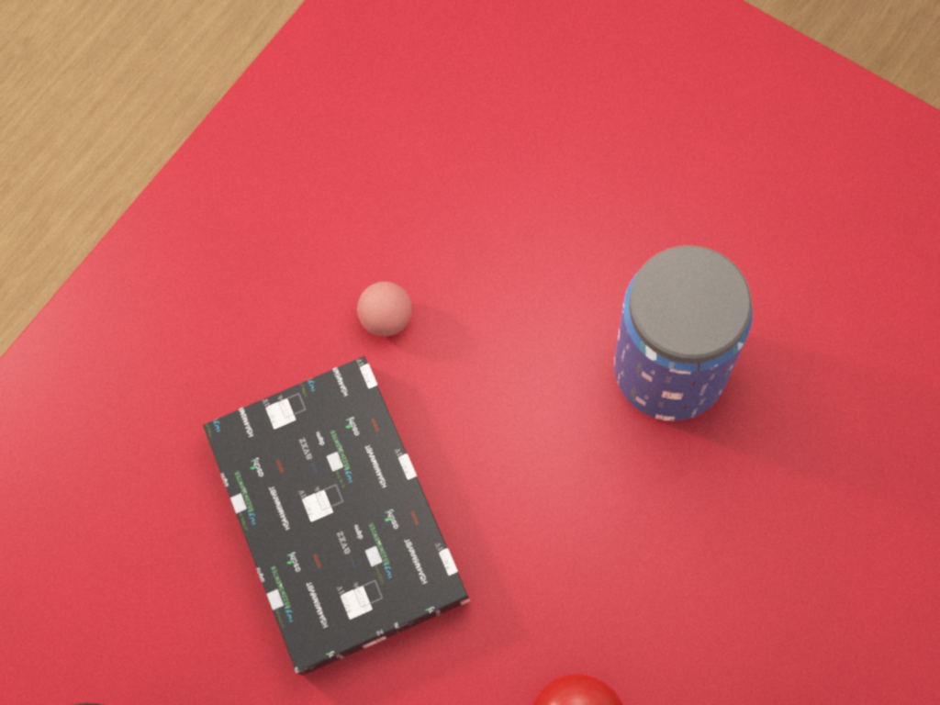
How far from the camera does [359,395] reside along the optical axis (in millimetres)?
989

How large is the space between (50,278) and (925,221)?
58.55 inches

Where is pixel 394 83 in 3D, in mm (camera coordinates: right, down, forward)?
(-65, -229, 1105)

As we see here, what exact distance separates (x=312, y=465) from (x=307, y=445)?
16 mm

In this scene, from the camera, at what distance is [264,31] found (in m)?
2.220

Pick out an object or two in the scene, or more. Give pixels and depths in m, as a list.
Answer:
- ball (384, 308): 0.996 m

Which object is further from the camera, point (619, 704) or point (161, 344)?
point (161, 344)

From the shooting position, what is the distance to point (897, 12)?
216.4 cm

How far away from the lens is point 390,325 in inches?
39.44

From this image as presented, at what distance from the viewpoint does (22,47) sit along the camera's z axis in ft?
7.340

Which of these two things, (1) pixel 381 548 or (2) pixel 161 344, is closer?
(1) pixel 381 548

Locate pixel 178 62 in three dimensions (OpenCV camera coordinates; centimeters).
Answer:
(-49.8, -49.5, 221.0)

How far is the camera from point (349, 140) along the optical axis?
1090 millimetres

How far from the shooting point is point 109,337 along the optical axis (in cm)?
104.6

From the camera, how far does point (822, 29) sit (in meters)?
2.162

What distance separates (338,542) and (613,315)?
28.1 cm

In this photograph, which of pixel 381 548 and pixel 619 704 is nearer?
pixel 619 704

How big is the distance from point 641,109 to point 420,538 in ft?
1.335
